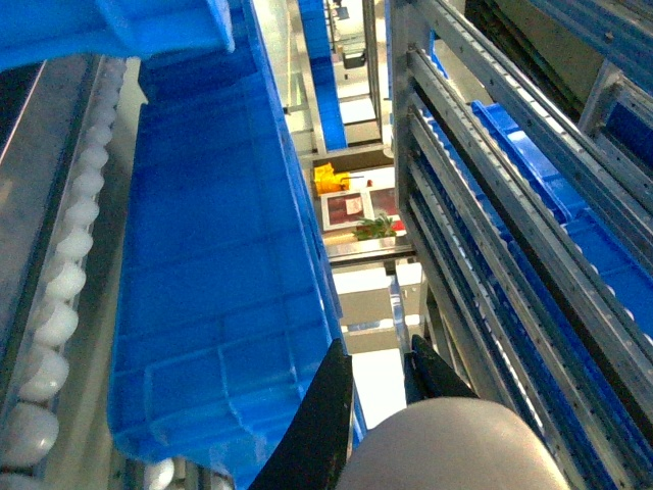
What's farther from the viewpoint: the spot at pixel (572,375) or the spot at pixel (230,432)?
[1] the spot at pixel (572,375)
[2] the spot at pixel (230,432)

1

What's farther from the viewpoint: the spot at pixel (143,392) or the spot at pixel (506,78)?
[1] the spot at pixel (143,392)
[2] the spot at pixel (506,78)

2

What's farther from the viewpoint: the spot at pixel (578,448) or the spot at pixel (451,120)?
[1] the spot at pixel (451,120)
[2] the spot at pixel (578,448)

1

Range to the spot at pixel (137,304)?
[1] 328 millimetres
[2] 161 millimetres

1

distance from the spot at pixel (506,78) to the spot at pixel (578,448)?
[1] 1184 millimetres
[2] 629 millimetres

2

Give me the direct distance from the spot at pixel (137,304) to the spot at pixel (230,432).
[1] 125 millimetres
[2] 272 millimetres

1

